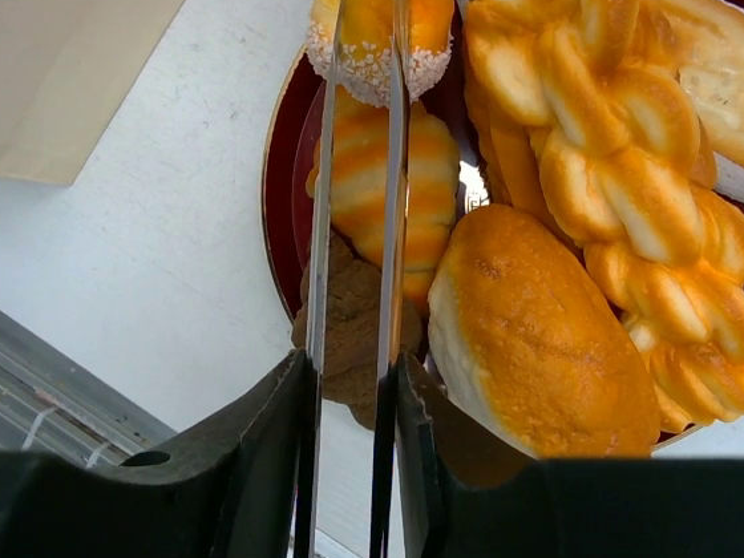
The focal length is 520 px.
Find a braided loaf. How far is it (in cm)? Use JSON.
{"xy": [573, 56], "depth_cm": 19.3}
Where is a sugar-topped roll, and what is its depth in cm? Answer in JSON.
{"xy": [368, 0], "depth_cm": 17.4}
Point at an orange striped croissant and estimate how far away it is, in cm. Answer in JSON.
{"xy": [360, 158], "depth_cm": 26.2}
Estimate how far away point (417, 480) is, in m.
0.078
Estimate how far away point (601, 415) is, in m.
0.218
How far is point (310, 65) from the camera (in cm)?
29.1
